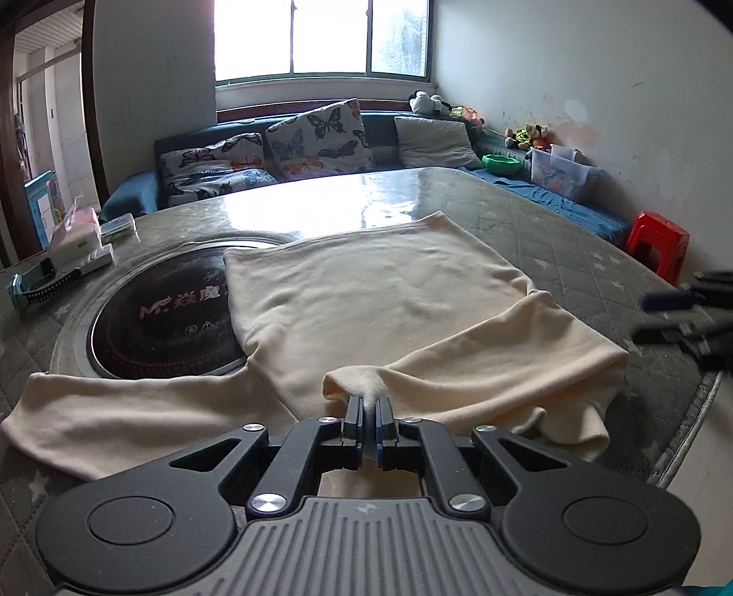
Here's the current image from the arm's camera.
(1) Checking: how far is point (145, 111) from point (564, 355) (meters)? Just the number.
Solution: 2.243
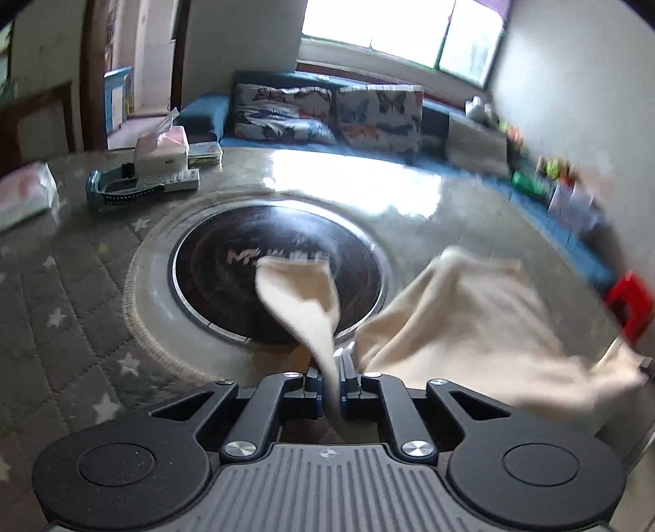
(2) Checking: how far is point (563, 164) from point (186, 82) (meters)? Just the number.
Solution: 2.787
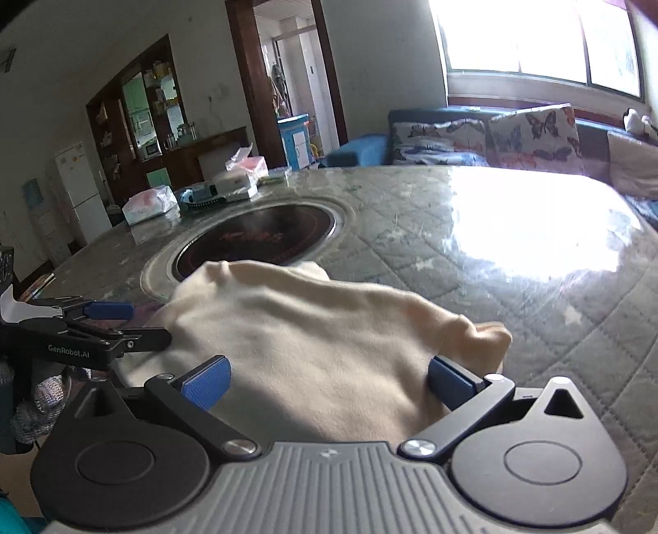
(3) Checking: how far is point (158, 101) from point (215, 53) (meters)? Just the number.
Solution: 1.117
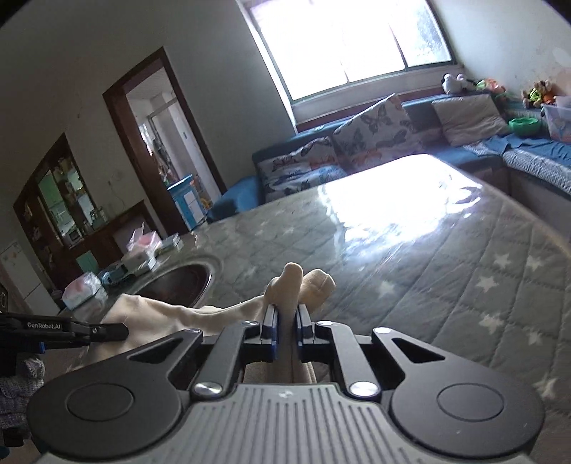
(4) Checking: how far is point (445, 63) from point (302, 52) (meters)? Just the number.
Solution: 1.606
